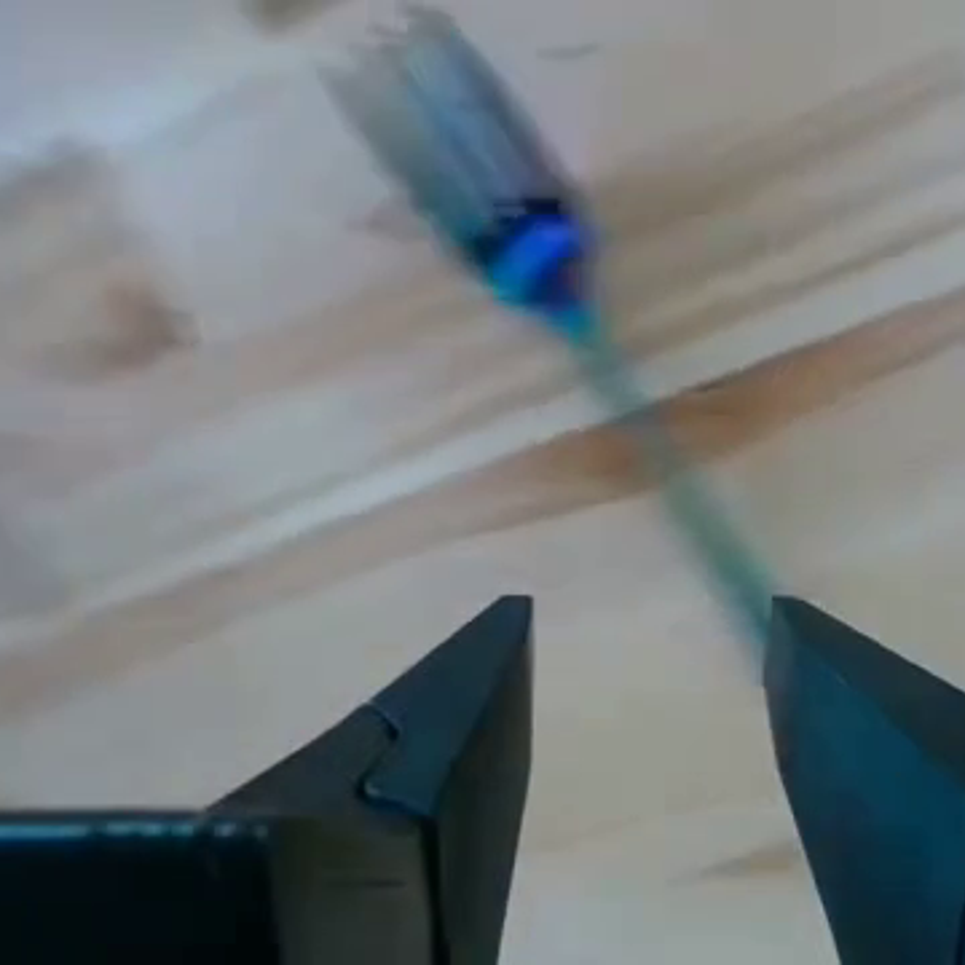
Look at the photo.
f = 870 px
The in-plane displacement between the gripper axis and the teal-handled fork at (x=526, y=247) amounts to 2.1 cm left and 4.2 cm up.
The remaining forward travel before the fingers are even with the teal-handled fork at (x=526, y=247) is 7.2 cm.
